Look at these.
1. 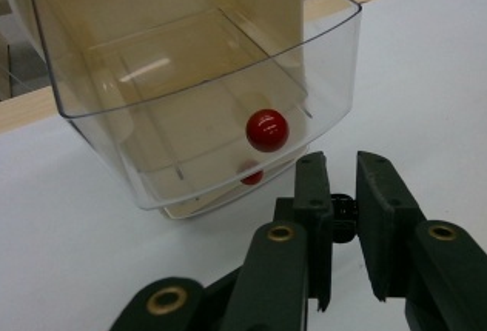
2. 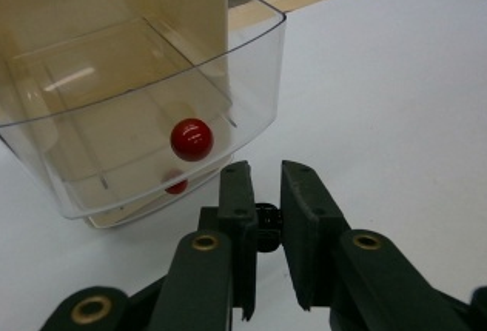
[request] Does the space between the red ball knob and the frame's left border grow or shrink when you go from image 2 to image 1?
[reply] grow
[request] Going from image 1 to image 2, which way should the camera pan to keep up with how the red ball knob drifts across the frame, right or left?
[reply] left
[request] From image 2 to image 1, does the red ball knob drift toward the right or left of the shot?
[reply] right
